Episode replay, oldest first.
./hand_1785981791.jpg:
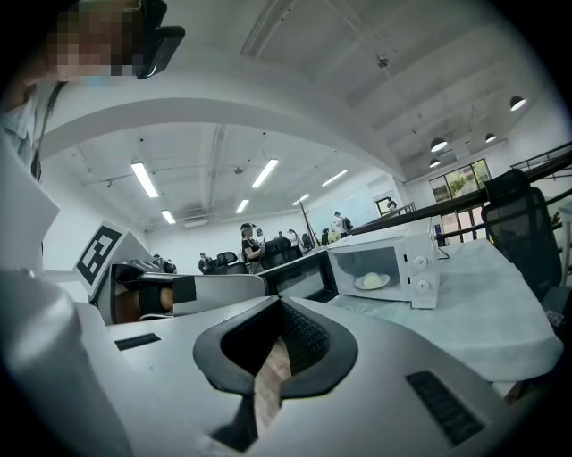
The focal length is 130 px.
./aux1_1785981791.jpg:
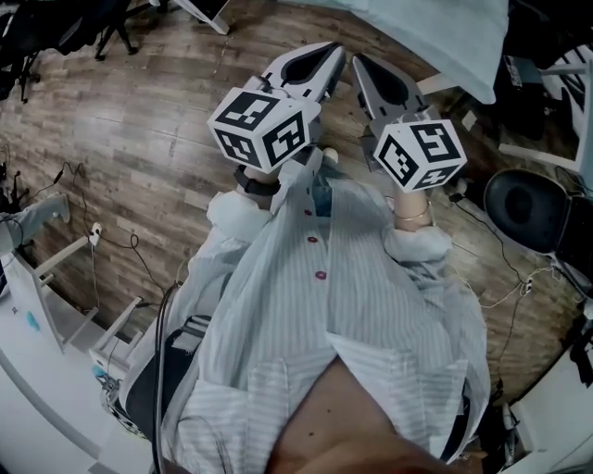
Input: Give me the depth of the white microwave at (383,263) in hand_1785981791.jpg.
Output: Depth: 0.63 m.
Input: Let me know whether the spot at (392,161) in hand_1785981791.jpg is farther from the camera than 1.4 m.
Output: yes
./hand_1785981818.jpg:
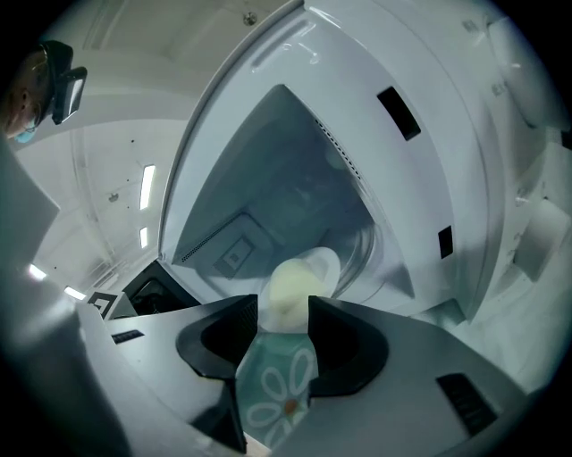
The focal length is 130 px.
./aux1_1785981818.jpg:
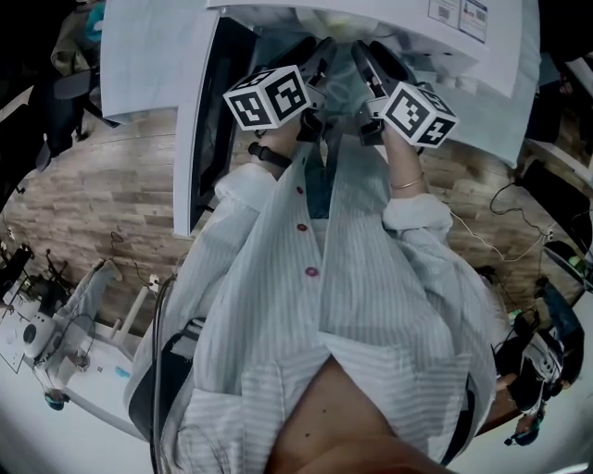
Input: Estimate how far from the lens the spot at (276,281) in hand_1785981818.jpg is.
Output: 0.16 m.
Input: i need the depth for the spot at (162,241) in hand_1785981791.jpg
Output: Its depth is about 4.04 m.
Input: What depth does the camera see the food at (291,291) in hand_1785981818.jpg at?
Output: I'd estimate 0.16 m.
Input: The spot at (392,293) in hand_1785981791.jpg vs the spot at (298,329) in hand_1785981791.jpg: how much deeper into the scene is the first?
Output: 0.31 m farther.
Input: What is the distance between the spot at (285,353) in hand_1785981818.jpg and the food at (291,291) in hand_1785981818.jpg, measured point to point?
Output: Around 0.12 m, point to point.
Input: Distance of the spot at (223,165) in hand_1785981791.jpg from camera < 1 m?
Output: no
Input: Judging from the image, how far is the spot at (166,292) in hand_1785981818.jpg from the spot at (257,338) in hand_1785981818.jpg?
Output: ~0.20 m
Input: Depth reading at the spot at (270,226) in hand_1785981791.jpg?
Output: Close to 5.59 m.
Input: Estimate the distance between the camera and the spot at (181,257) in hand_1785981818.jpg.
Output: Looks like 0.21 m.
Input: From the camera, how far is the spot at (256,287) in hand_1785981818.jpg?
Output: 0.30 m from the camera.
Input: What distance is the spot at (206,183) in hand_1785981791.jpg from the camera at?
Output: 3.56 m from the camera.
